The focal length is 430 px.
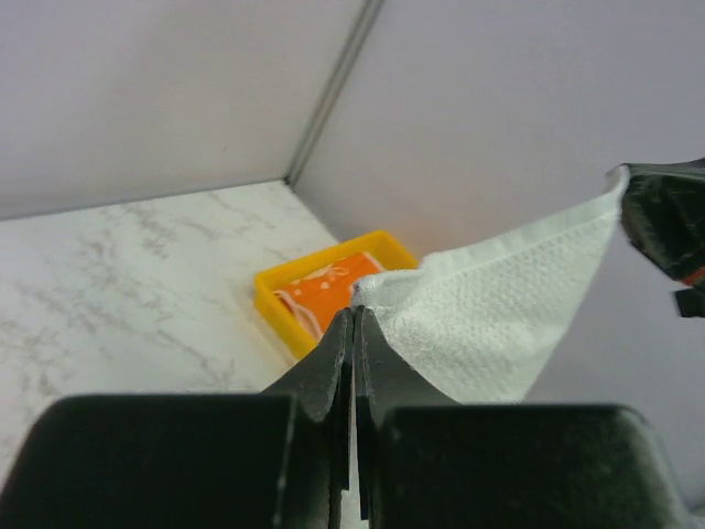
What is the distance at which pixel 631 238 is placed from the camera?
296mm

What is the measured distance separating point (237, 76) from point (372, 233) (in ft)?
1.288

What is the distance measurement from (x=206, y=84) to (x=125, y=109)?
0.136 metres

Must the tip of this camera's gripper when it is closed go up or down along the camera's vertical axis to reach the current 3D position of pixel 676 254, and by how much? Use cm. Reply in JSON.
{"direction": "up", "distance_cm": 2.7}

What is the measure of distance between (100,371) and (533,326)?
0.525 metres

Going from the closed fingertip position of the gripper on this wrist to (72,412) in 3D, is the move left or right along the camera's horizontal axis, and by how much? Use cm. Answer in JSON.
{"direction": "left", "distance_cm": 2.1}

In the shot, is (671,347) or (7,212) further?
(671,347)

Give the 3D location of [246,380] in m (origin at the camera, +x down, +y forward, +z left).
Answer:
(0.164, 0.614, 0.160)

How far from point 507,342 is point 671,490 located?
17.9 centimetres

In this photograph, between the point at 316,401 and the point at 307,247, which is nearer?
the point at 316,401

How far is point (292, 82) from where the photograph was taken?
2.741 ft

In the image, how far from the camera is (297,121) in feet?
3.079

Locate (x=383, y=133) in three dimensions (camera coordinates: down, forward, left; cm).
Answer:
(-27.5, 89.6, -5.3)

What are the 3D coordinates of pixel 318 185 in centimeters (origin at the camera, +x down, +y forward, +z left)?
(-19.2, 103.0, 9.5)

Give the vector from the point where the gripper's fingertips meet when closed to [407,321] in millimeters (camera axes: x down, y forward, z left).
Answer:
(4, 29, -22)

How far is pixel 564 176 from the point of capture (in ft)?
2.375

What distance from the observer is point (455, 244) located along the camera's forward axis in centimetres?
87.1

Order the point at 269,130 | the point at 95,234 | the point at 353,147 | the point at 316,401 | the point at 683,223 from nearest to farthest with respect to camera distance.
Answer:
the point at 316,401, the point at 683,223, the point at 95,234, the point at 269,130, the point at 353,147

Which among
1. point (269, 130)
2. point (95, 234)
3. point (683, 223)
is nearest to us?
point (683, 223)

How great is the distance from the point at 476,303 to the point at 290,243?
2.305 ft

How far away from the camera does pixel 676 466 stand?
73.6 cm

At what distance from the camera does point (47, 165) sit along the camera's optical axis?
2.011ft

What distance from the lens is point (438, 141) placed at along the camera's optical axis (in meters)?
0.833

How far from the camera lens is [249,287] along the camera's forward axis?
738 millimetres

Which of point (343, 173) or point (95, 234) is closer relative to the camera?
point (95, 234)

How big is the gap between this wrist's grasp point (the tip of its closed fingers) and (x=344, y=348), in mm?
44

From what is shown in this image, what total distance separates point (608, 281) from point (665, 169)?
0.515m
